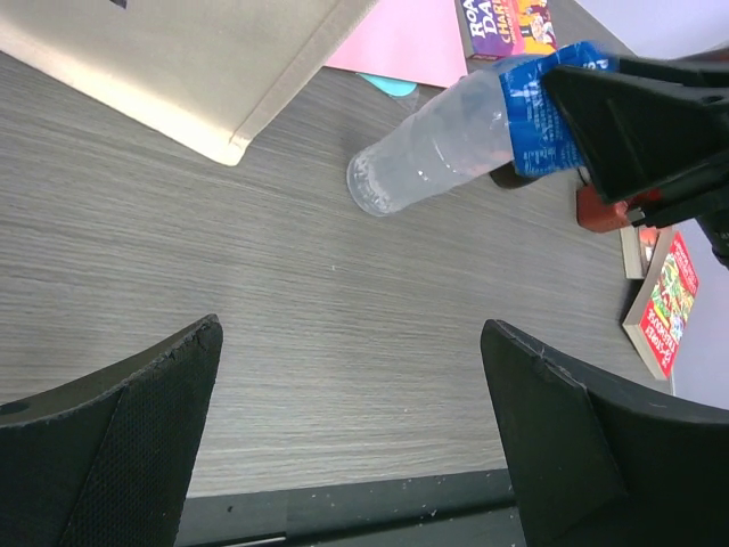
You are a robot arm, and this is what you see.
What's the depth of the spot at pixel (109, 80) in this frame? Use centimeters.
approximately 29.0 cm
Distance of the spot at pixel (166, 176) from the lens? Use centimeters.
approximately 31.5 cm
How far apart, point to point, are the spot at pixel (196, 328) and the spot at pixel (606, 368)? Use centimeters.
approximately 61.1 cm
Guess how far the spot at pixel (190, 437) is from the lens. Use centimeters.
approximately 12.3 cm
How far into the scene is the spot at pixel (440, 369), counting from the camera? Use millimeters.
approximately 432 mm
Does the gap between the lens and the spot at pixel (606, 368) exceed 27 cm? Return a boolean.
true
